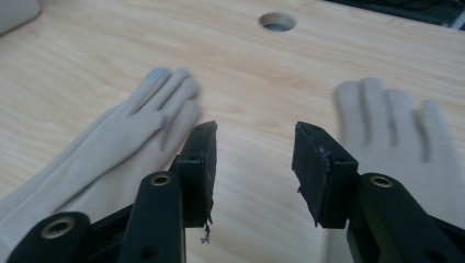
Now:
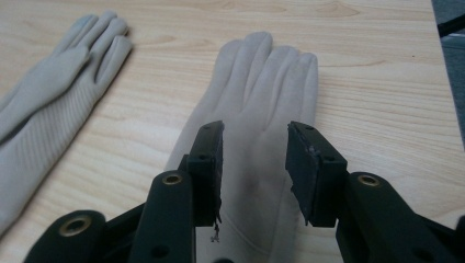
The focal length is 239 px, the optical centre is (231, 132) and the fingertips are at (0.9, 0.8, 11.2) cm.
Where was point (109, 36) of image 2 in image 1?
[181, 99]
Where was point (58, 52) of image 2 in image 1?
[130, 108]
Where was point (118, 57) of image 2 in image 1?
[188, 123]
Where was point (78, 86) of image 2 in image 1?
[145, 151]
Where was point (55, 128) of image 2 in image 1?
[120, 193]
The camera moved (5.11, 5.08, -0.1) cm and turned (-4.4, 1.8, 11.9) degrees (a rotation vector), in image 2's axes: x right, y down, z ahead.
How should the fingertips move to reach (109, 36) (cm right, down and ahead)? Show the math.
In image 1: (181, 99)
Lens distortion: small
Without the rotation = (181, 99) rotated by (4.4, -1.8, -11.9) degrees = (165, 92)
Shift in x = 165 − 109 = 56 px
Pixels from centre = 165 − 231 = -66 px
Depth = (focal length × move right − pixels from centre × move ahead) / shift = (239 × 5.11 − (-66) × (-0.1)) / 56 = (1221.29 − 6.6) / 56 = 1214.69 / 56 = 21.7 cm
Right of the camera ≈ -11.3 cm
Down from the camera ≈ -8.7 cm
Offset = (right, down, depth) − fingertips = (-11.3, -8.7, 21.7) − (0.9, 0.8, 11.2) = (-12.2, -9.5, 10.5) cm
Is that point where the fingertips would close? no
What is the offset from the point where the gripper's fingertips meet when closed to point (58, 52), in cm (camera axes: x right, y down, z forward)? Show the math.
In image 1: (130, 108)
Lens distortion: small
Without the rotation = (130, 108) rotated by (4.4, -1.8, -11.9) degrees = (116, 112)
Shift in y = 112 − 52 = 60 px
Pixels from centre = 112 − 132 = -20 px
Depth = (focal length × move down − pixels from centre × move ahead) / shift = (239 × 5.08 − (-20) × (-0.1)) / 60 = (1214.12 − 2) / 60 = 1212.12 / 60 = 20.2 cm
Right of the camera ≈ -14.8 cm
Down from the camera ≈ -6.9 cm
Offset = (right, down, depth) − fingertips = (-14.8, -6.9, 20.2) − (0.9, 0.8, 11.2) = (-15.7, -7.7, 9.0) cm
Is that point where the fingertips would close? no
